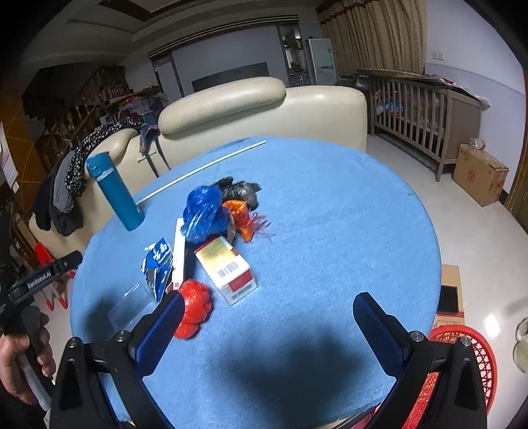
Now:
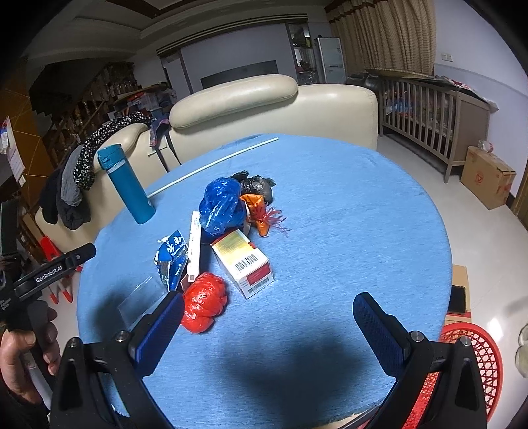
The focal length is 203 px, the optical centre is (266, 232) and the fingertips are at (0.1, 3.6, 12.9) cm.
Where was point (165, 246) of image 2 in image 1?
[152, 253]
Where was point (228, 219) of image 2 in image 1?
[208, 228]
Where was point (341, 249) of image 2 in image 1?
[325, 253]
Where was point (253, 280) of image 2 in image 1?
[235, 286]
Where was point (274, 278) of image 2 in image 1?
[257, 284]
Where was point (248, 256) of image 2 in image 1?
[230, 263]
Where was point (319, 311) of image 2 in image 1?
[302, 317]
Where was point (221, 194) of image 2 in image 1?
[201, 202]
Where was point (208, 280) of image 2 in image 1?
[191, 287]
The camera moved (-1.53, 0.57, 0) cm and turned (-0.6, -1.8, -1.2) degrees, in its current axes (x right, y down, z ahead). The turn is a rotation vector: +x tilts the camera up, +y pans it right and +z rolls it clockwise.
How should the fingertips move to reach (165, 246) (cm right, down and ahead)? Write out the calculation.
In image 1: (152, 253)
Lens distortion: too large to triangulate
Depth by eye ≈ 29.9 cm
Right of the camera ≈ -16.3 cm
Down from the camera ≈ 2.2 cm
From the fingertips = (right, down, depth) - fingertips = (-16.3, 2.2, 29.9) - (0.1, 3.6, 12.9) = (-16.4, -1.4, 17.0) cm
Between the fingers? no
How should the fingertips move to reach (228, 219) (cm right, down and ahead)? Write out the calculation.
In image 1: (208, 228)
Lens distortion: too large to triangulate
Depth by eye ≈ 23.7 cm
Right of the camera ≈ -4.6 cm
Down from the camera ≈ -1.4 cm
From the fingertips = (right, down, depth) - fingertips = (-4.6, -1.4, 23.7) - (0.1, 3.6, 12.9) = (-4.7, -5.0, 10.8) cm
Between the fingers? no
